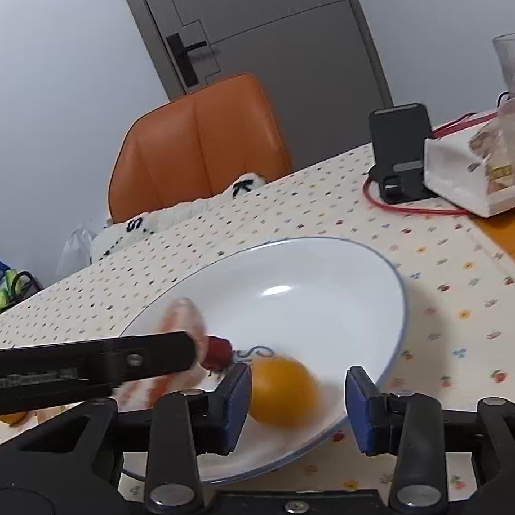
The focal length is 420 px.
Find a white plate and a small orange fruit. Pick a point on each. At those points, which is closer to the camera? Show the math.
White plate: at (327, 301), depth ≈ 28.4 cm
Small orange fruit: at (285, 390), depth ≈ 18.7 cm
Depths: 18.7 < 28.4
Closer to the camera: small orange fruit
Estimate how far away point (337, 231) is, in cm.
39.4
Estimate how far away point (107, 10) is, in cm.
136.1
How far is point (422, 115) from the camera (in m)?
0.410
